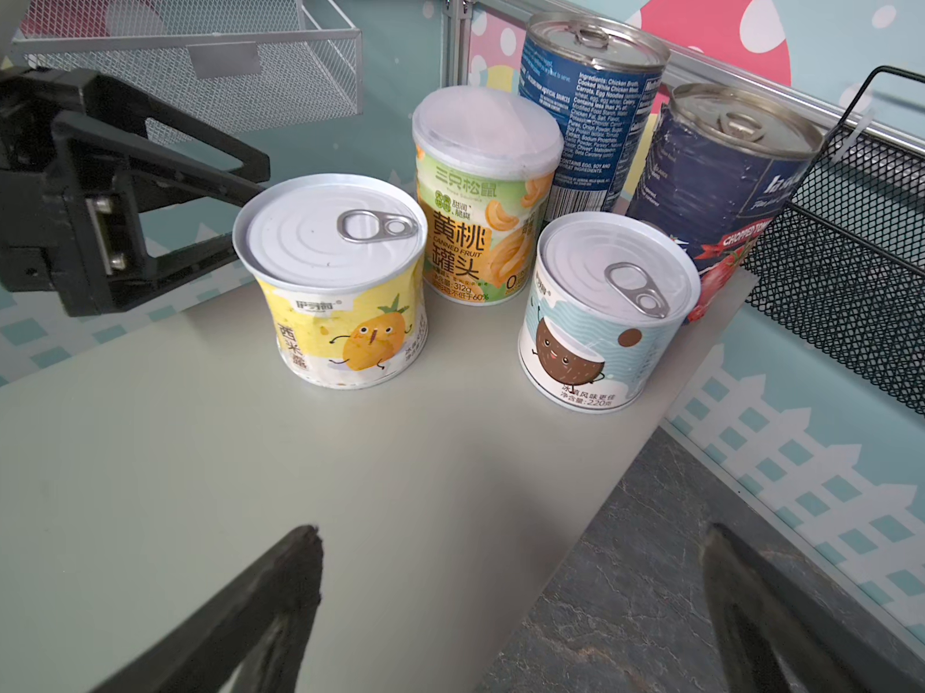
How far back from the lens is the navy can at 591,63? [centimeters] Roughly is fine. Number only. 20
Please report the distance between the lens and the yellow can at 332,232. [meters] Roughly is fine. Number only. 0.16
